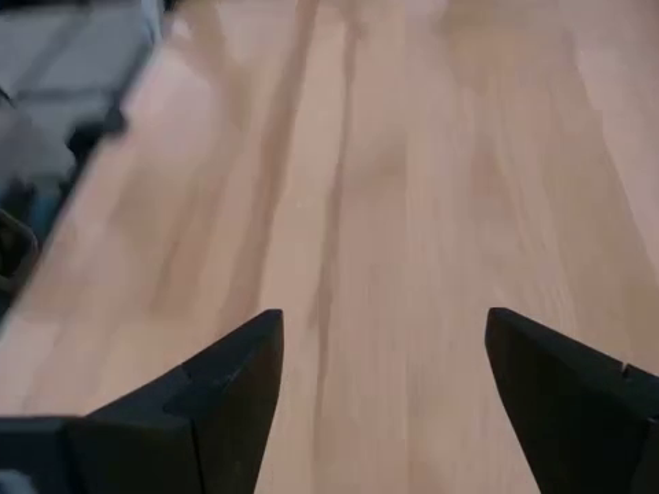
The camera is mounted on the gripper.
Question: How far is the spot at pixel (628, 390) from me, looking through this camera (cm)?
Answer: About 6.3 centimetres.

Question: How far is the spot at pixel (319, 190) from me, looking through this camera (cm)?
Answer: About 33.0 centimetres.

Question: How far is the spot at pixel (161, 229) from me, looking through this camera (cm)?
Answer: About 33.6 centimetres.

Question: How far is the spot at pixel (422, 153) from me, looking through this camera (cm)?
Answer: About 33.3 centimetres.

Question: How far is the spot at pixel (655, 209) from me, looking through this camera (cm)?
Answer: About 26.9 centimetres.

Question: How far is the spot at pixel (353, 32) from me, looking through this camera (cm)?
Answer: About 44.6 centimetres.

